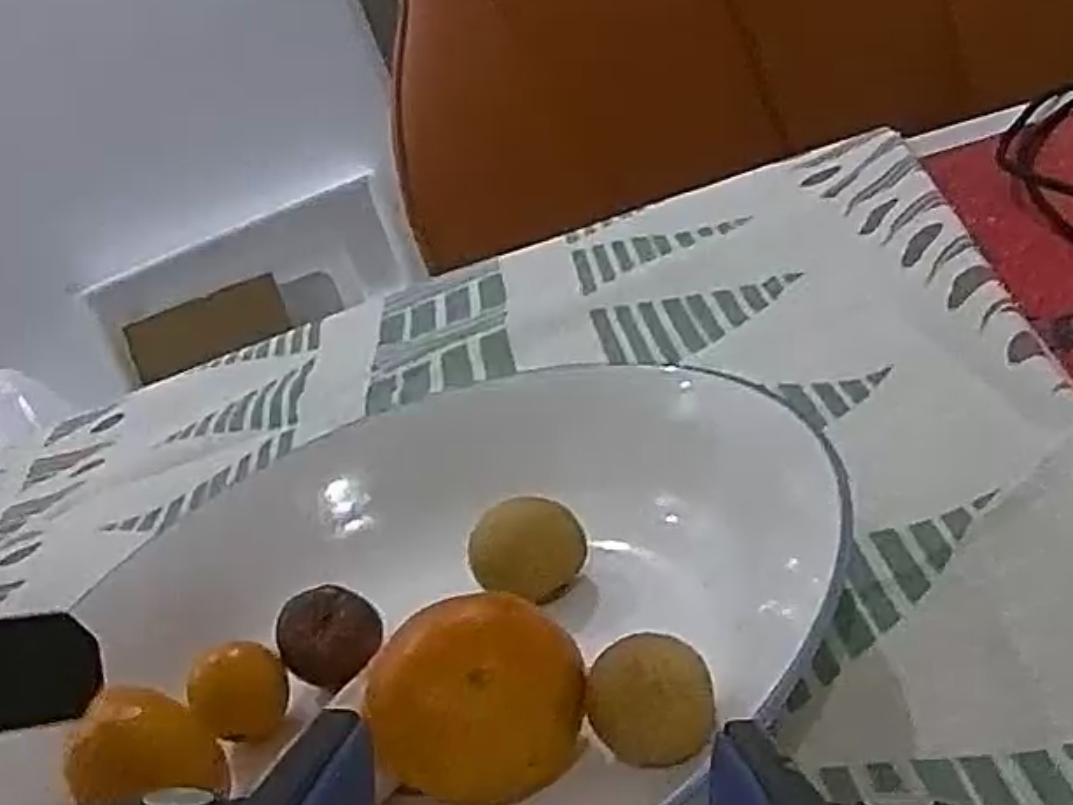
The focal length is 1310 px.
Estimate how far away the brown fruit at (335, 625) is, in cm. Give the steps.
Physical size ≈ 2.5 cm
Endpoints: (290, 671), (364, 597)
Apparent size = sqrt((364 - 290)^2 + (671 - 597)^2) = 105 px
Distance from the camera = focal length * physical size / apparent size = 1310 * 2.5 / 105 = 31.2 cm
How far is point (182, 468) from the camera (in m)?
0.492
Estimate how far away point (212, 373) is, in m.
0.586
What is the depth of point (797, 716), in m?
0.254
